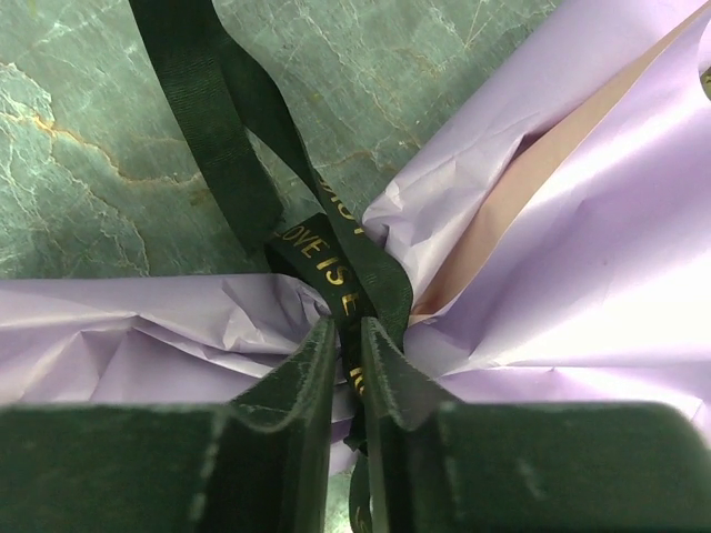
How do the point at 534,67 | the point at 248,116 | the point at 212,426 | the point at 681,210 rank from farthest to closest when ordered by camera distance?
the point at 248,116 > the point at 534,67 > the point at 681,210 > the point at 212,426

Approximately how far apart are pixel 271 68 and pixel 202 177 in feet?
0.194

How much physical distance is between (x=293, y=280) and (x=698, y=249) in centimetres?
13.0

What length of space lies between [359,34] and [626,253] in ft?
0.508

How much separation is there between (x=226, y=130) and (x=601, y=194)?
0.151m

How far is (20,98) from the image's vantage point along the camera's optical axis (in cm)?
16.8

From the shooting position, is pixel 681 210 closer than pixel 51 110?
Yes

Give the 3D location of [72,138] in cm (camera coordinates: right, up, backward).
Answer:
(-11.3, 5.2, -17.3)

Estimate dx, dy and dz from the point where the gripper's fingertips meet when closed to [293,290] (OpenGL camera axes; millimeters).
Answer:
(-20, 12, -14)

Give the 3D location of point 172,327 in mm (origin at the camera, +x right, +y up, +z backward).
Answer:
(-59, -19, -141)

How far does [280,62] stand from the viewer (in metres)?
0.198

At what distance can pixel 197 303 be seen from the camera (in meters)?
0.148

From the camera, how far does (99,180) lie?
0.177m

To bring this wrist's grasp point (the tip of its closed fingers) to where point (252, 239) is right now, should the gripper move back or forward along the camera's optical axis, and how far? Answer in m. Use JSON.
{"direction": "forward", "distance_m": 0.045}

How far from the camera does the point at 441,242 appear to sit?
150 millimetres

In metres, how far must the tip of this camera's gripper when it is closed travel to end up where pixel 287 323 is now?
0.023

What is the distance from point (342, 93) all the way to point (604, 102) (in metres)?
0.113

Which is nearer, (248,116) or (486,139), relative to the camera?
(486,139)

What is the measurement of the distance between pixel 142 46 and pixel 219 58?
0.031 metres

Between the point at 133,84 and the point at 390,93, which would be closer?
the point at 133,84

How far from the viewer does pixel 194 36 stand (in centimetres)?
18.3

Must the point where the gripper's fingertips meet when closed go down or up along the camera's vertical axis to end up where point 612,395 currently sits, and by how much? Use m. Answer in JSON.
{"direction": "down", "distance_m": 0.029}

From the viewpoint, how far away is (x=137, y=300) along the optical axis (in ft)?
0.463

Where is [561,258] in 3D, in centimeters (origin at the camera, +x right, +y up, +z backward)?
(7.1, 0.3, -14.7)

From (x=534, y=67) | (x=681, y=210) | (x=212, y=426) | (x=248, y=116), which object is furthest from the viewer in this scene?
(x=248, y=116)

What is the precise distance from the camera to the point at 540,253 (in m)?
0.152

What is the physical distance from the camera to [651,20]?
155mm
